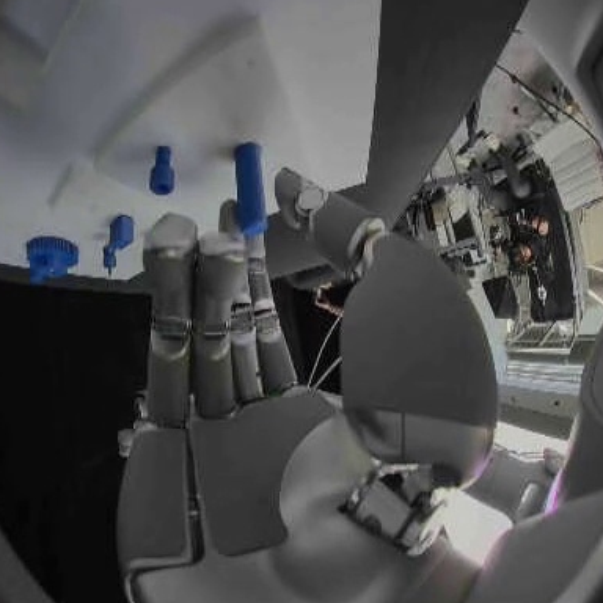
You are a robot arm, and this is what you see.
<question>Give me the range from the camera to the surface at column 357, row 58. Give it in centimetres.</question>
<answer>Approximately 7.1 cm.</answer>
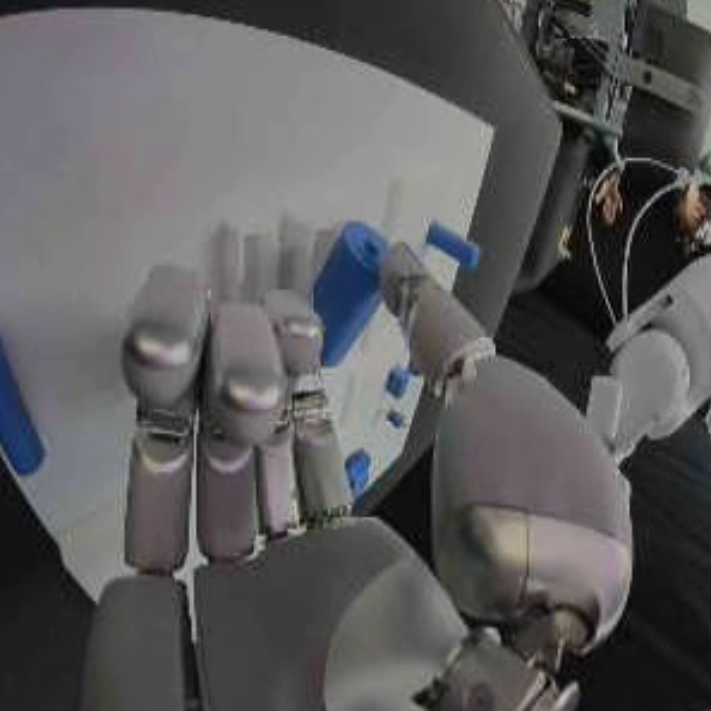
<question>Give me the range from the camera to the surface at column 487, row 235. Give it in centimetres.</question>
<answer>Approximately 38.5 cm.</answer>
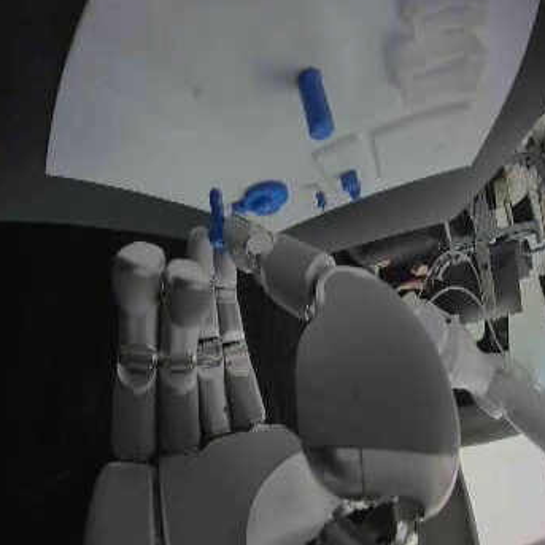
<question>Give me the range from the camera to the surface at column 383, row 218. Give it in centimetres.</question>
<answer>Approximately 50.2 cm.</answer>
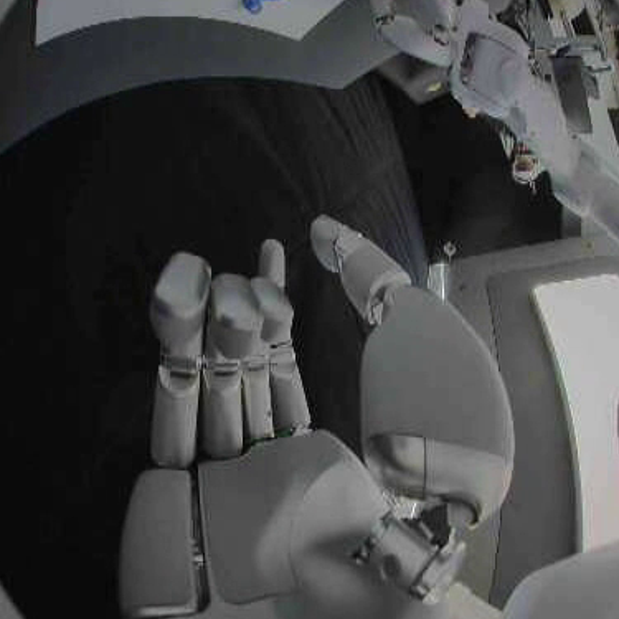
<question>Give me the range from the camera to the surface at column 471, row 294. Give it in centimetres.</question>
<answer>Approximately 236.1 cm.</answer>
